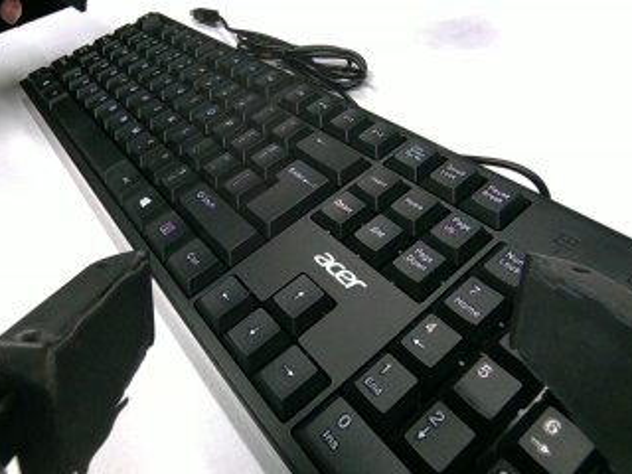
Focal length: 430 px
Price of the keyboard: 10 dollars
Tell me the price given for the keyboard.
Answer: The keyboard's price is 10 dollars.
Now find how far the keyboard at <285, 186> is from pixel <273, 447>. Answer in centimeters.
Answer: 10.1 cm
Pixel <273, 447> is less than 7 cm from camera, true? True or false?
Answer: false
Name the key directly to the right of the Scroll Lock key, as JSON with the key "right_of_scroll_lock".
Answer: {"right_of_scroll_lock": "Pause Break key"}
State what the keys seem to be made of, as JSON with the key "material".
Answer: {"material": "plastic"}
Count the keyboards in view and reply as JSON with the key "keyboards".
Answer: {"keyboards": 1}
what is distance of the keyboard at <285, 186> to the camera
Answer in centimeters.
Answer: 18.2 cm
If I'm looking through this camera, how far away is pixel <158, 407> (centimeters)?
Answer: 14.5 cm
